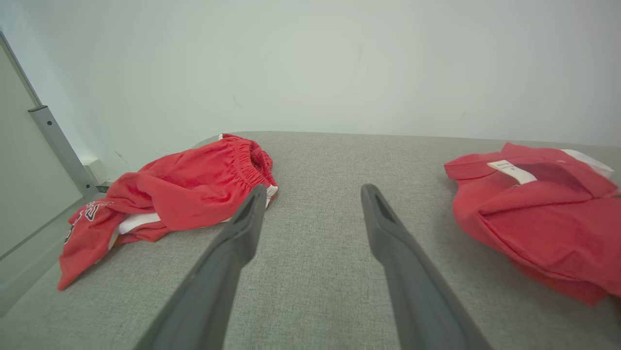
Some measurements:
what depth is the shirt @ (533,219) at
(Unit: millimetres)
166 mm from the camera.
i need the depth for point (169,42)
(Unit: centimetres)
Roughly 58.3 cm.
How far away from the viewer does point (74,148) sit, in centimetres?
Around 78.7 cm.
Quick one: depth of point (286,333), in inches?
Estimated at 6.7 in.
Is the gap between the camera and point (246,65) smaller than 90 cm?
Yes
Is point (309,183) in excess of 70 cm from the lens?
No
